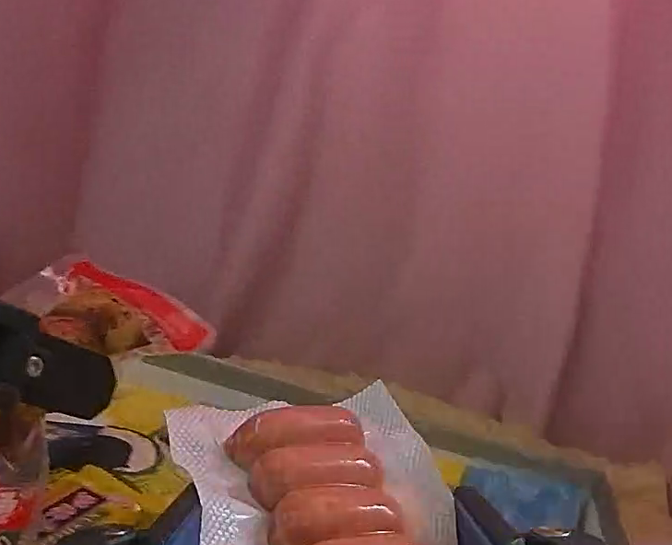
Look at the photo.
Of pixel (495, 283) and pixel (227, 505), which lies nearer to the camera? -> pixel (227, 505)
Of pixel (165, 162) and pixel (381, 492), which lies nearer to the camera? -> pixel (381, 492)
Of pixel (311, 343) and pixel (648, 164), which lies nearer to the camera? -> pixel (648, 164)
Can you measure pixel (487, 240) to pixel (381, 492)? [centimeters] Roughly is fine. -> roughly 32 cm
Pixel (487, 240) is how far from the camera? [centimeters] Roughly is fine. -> roughly 43 cm
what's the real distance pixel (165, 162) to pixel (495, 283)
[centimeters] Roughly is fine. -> roughly 25 cm
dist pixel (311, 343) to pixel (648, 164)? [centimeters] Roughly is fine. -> roughly 27 cm
